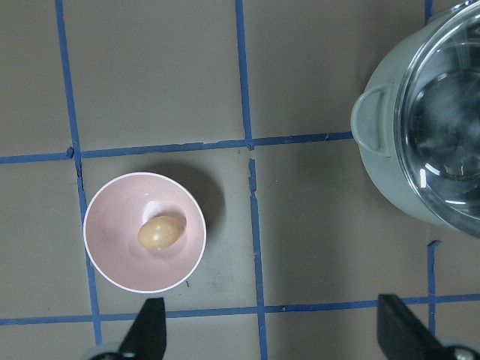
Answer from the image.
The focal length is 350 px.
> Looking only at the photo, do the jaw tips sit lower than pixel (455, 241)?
yes
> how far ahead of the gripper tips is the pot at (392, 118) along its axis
189 mm
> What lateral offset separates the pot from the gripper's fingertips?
right by 132 mm
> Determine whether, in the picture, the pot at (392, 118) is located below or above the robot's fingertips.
above
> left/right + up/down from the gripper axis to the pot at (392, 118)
right by 132 mm / up by 98 mm
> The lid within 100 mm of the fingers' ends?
no
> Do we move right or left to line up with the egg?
left
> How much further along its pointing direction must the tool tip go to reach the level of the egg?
285 mm
